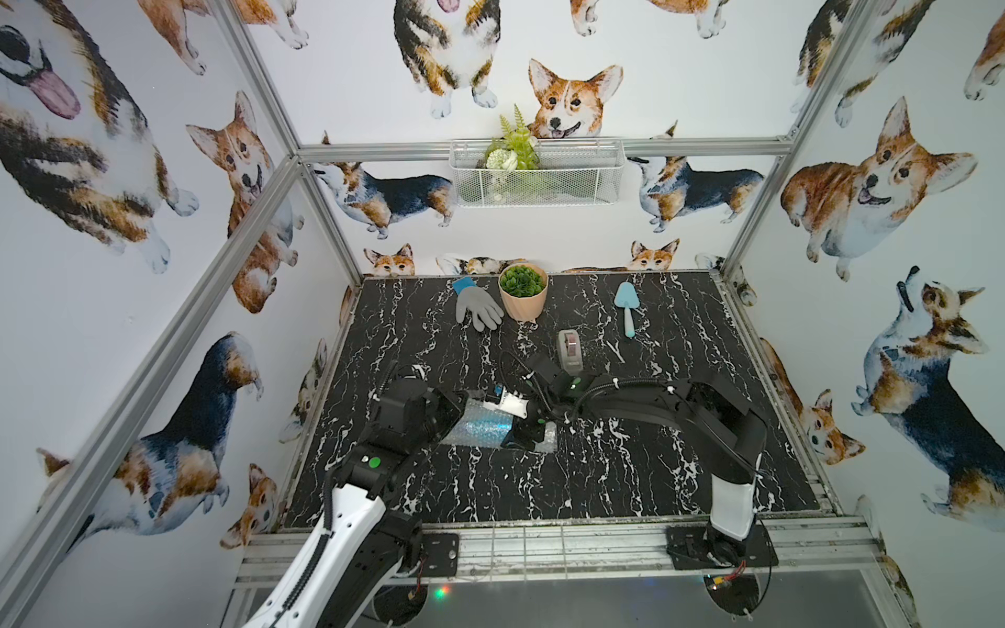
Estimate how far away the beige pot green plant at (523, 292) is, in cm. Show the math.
Real size ~ 12.4 cm
Endpoints: (500, 292), (546, 292)
Apparent size = 546 - 500 = 46 px
Focal length ~ 390 px
Depth = focal length * real size / apparent size = 390 * 12.4 / 46 = 105.1 cm
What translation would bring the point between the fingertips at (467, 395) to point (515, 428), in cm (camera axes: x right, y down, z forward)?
9.6, 6.3, -1.3
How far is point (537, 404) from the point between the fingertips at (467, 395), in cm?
14.1
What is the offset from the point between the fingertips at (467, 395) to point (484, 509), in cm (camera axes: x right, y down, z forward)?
3.2, 24.2, 2.5
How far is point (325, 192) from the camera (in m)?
1.041
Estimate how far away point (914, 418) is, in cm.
70.7
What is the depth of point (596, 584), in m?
0.727
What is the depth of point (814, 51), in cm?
81.4
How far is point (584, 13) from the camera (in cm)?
76.5
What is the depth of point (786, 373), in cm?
102.6
